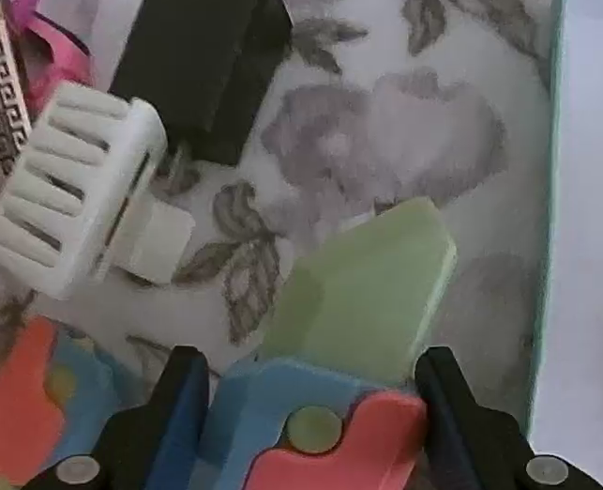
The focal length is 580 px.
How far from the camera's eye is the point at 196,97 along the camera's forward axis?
0.479 feet

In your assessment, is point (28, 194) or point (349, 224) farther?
point (349, 224)

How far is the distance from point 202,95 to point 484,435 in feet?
0.35

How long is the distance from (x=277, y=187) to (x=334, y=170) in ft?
0.06

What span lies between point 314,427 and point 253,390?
1.3cm

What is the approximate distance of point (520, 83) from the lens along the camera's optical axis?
155 millimetres

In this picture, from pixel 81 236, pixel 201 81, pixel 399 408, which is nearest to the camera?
pixel 399 408

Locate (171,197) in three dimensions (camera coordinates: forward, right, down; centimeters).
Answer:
(16.6, -3.8, -1.4)

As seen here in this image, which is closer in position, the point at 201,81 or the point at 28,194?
the point at 28,194

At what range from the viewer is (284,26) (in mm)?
166

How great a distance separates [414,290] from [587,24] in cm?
11.3

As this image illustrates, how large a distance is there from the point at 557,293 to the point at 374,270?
63mm

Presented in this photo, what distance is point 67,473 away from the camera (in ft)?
0.25

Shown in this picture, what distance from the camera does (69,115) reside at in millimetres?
128

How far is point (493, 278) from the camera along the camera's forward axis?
5.58 inches

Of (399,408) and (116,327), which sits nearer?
(399,408)

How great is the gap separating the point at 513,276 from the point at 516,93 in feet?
0.18

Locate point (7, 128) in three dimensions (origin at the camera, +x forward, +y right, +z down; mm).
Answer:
(153, -87, -33)

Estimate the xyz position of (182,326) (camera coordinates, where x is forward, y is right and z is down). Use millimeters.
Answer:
(155, -32, 22)

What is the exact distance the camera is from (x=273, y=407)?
0.10 meters

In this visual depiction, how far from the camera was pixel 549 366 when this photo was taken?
5.13 inches

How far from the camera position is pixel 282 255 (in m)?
0.15

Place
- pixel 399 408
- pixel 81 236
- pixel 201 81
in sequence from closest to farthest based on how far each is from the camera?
pixel 399 408, pixel 81 236, pixel 201 81
